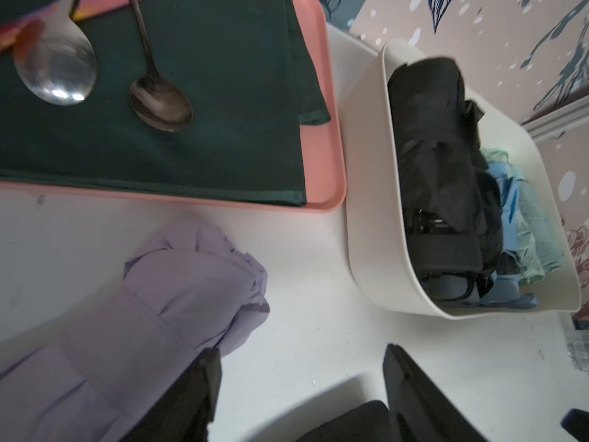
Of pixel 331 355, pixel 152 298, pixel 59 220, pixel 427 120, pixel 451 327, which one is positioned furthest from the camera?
pixel 451 327

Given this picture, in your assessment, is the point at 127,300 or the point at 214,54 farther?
the point at 214,54

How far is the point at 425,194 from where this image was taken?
0.17 metres

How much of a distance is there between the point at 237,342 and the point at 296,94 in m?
0.21

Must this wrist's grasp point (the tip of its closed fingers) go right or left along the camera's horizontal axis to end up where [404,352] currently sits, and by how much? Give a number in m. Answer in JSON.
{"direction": "right", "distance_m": 0.035}

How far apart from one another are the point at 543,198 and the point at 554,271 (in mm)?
104

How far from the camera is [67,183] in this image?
0.473 feet

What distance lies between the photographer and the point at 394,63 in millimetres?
264

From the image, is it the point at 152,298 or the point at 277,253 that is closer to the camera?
the point at 152,298

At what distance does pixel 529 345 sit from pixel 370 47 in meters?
0.52

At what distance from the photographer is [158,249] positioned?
0.14 metres

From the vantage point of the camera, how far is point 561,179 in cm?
56.9

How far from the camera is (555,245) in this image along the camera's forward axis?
1.113 feet

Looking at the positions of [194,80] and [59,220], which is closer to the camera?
[59,220]

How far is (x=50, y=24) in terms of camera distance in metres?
0.16

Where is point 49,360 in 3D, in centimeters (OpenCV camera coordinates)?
(-9.9, 5.3, 10.5)

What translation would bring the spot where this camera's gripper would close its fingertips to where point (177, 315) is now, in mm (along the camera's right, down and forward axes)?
(-57, -8, 21)

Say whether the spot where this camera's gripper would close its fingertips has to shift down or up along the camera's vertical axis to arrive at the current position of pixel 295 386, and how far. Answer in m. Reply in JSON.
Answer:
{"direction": "down", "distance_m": 0.069}

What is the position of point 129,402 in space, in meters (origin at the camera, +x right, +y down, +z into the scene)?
(-0.065, 0.067, 0.102)

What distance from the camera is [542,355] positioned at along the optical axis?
39.1cm

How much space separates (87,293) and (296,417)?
160 millimetres

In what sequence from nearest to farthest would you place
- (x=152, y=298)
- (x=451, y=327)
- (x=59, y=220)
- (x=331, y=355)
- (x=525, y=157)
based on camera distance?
1. (x=152, y=298)
2. (x=59, y=220)
3. (x=331, y=355)
4. (x=451, y=327)
5. (x=525, y=157)

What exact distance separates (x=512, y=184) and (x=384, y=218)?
0.23 metres

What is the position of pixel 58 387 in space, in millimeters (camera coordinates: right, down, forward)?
(-89, 59, 98)

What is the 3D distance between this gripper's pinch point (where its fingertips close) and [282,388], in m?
0.11

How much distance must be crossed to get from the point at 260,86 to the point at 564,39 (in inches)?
23.56

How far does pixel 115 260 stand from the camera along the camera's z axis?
15.7 cm
